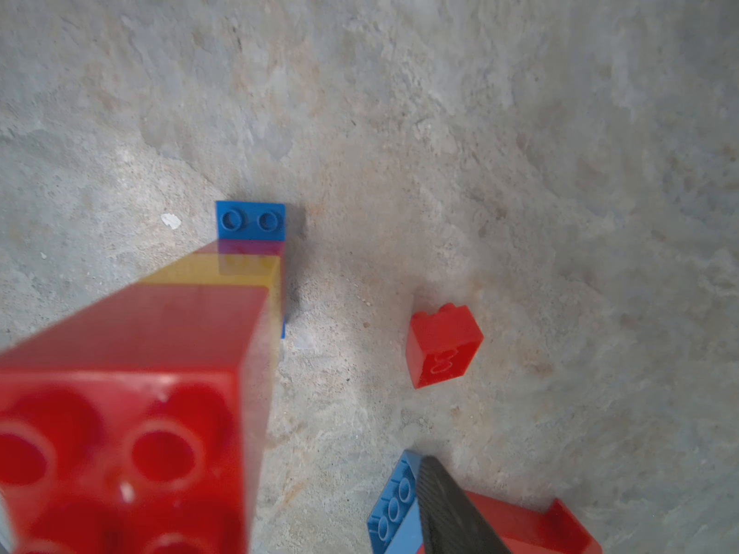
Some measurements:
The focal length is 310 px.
Query: Quick one: depth of the spot at [574, 21] in m? Roughly is fine.
Result: about 0.17 meters
Query: Tell me the distance from the viewpoint to the spot at [626, 103]. Give it in m. Roughly is fine.
Result: about 0.19 meters
Query: How far does the camera sit from the spot at [556, 438] in m? Roughly is fine.
Result: about 0.24 meters
Query: Need to know the nearer one: the spot at [125, 25] or the spot at [381, 363].
Result: the spot at [125, 25]
